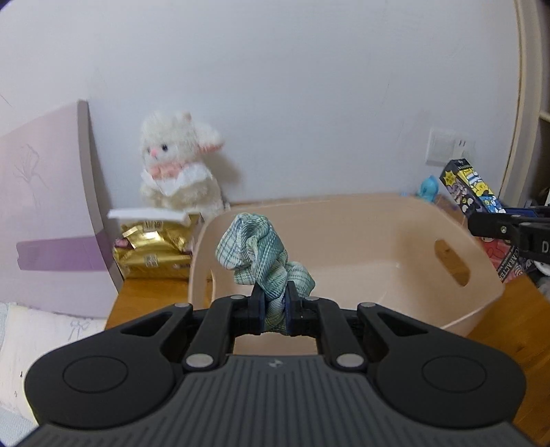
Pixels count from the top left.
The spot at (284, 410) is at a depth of 43mm.
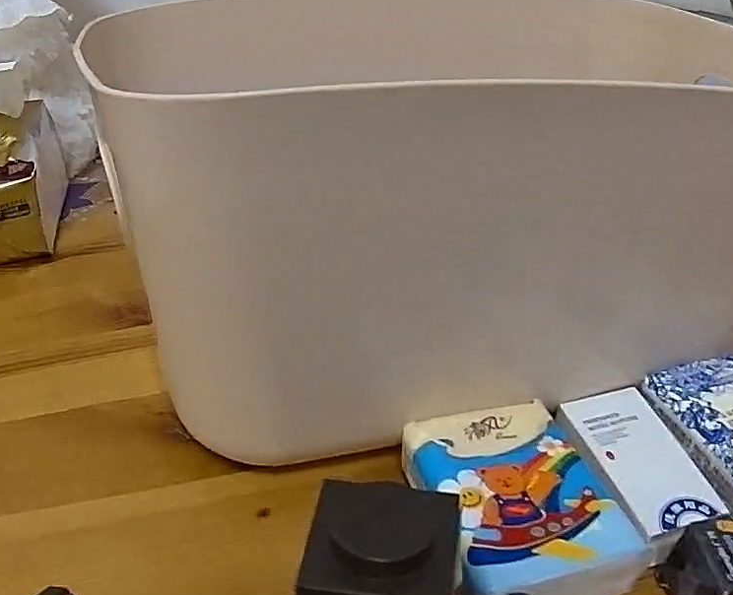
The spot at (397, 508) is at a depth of 152mm.
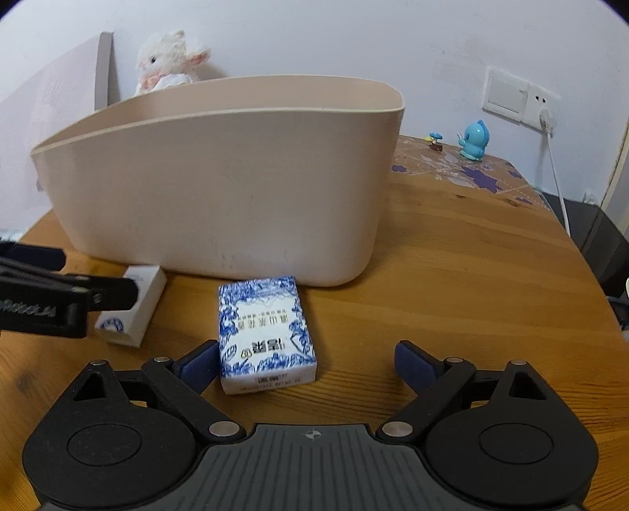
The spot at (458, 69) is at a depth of 376mm.
